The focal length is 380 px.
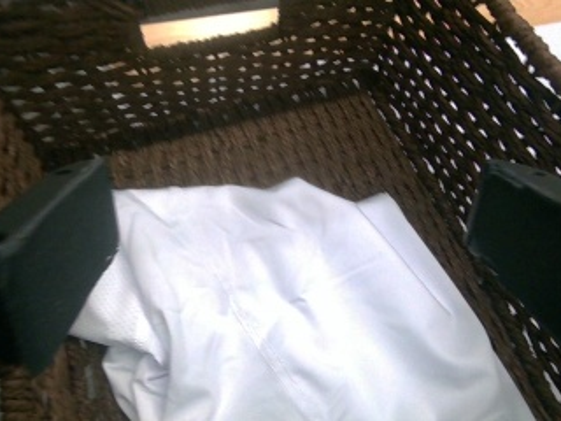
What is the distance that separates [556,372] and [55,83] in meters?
0.322

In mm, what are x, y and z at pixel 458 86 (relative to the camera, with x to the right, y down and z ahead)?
(105, -73, 227)

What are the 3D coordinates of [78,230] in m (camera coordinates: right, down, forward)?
(-0.040, 0.004, 0.074)

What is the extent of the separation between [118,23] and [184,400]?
0.190 m

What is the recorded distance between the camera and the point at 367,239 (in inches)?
9.32

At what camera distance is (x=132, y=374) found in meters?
0.185

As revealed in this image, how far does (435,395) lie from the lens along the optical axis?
20.4cm

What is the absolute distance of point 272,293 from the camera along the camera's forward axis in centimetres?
21.2

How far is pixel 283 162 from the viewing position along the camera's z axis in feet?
0.878

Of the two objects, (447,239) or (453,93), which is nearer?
(453,93)

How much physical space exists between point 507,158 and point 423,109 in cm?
7.1

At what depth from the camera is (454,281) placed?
24.8cm

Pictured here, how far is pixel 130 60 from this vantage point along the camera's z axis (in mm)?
210

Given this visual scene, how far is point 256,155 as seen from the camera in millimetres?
267

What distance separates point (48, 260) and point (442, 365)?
0.210m

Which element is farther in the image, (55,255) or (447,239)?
(447,239)

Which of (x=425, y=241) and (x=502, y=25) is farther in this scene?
(x=425, y=241)

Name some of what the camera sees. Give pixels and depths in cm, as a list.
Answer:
- garment [291, 323]: 20.7 cm
